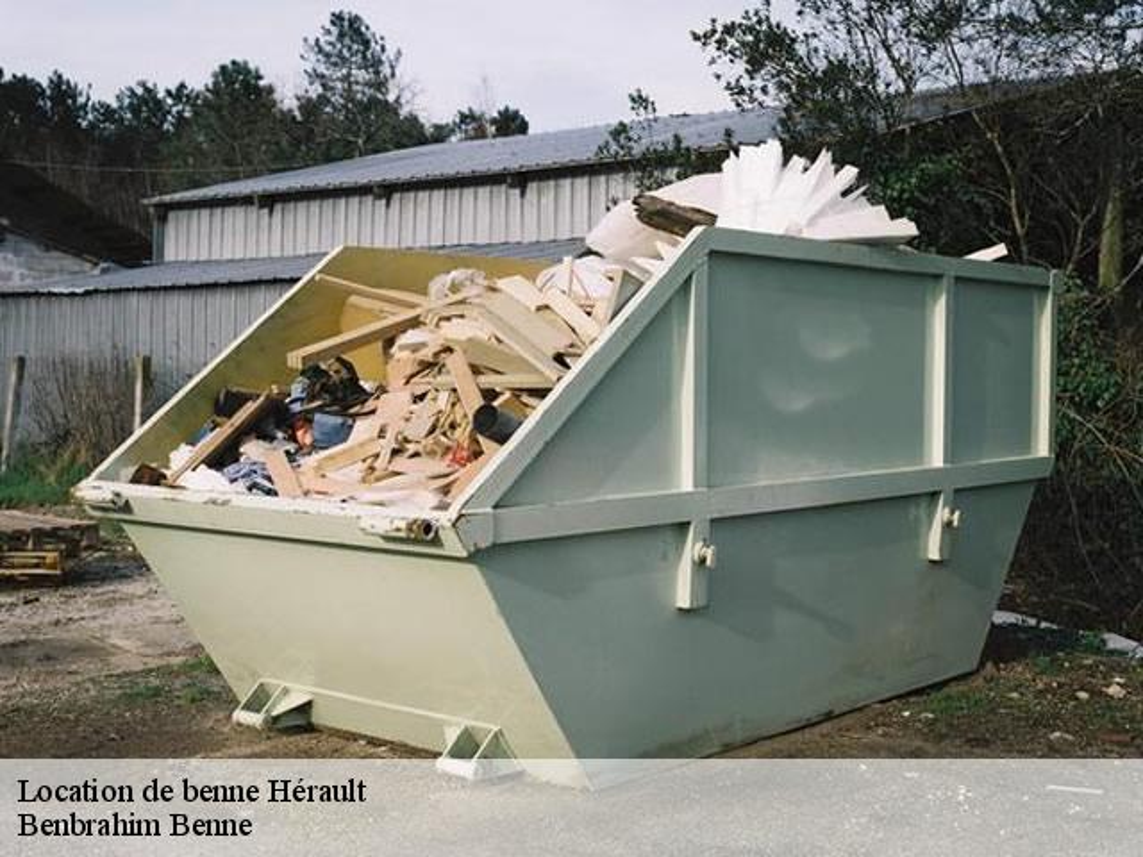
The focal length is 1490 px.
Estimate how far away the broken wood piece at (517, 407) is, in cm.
480.9
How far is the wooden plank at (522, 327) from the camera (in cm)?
510.9
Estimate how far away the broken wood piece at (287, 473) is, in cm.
487.9
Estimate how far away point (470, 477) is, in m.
4.535
